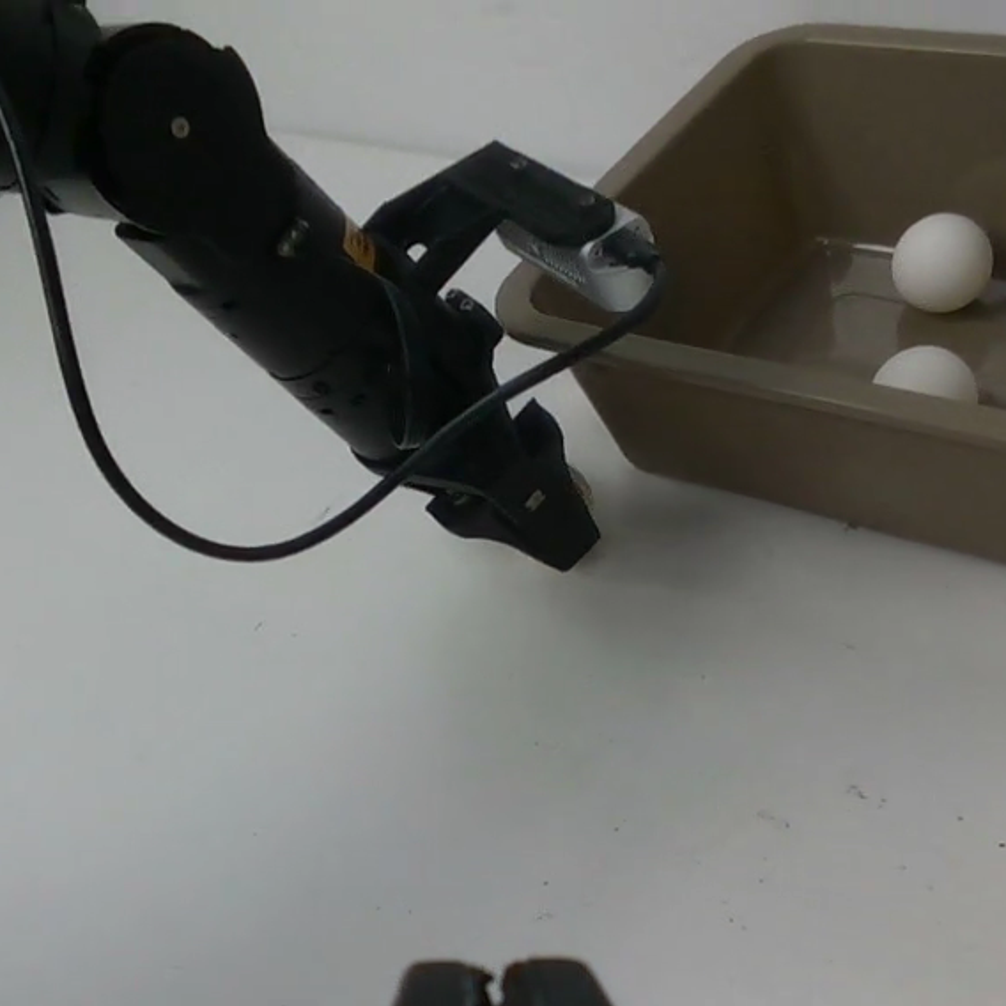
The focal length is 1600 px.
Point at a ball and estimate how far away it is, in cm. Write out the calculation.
Position in the image: (939, 263)
Edges: (891, 263), (992, 263)
Span in the image = 992 - 891 = 101 px
Physical span ≈ 4.0 cm
Distance from the camera = focal length * physical span / span in the image = 1600 * 4.0 / 101 = 63.4 cm
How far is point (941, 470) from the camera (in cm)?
54.5
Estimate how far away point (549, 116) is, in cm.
83.1
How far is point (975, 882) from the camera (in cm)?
50.0
